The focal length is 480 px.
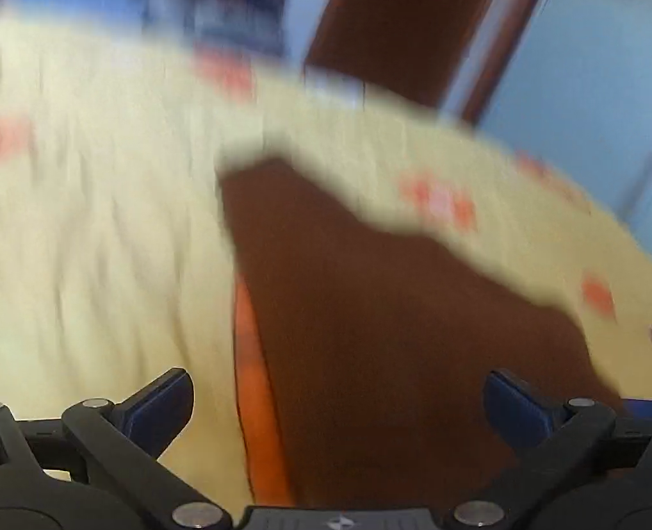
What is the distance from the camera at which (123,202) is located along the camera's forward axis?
0.277 metres

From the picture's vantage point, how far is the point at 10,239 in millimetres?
210

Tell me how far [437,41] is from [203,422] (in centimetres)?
276.3

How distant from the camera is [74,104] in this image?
354mm

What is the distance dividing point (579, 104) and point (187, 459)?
137.5 cm

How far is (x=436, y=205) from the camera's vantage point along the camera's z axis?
46.5 centimetres

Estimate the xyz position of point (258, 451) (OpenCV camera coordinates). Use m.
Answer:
(-0.027, 0.074, 0.180)

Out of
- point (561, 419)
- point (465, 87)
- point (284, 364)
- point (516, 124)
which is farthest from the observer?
point (465, 87)

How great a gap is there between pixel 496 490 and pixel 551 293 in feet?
1.272

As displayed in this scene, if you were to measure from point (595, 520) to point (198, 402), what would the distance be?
0.165 m

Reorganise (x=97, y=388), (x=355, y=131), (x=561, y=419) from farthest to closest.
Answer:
(x=355, y=131) → (x=97, y=388) → (x=561, y=419)

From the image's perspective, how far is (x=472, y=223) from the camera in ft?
1.522

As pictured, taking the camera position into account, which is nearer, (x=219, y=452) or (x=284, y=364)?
(x=219, y=452)

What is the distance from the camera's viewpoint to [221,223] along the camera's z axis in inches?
11.75

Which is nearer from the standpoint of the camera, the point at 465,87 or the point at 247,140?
the point at 247,140

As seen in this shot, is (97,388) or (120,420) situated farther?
(97,388)

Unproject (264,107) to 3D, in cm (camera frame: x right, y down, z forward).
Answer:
(-7.0, -17.7, 51.8)

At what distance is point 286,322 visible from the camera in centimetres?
23.7

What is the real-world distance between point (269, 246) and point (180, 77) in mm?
327

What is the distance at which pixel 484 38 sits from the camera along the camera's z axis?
2425mm

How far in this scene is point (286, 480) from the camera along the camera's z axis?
6.85 inches

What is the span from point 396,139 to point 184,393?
53.6 centimetres

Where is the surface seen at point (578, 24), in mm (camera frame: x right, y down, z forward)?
(768, -739, 1189)
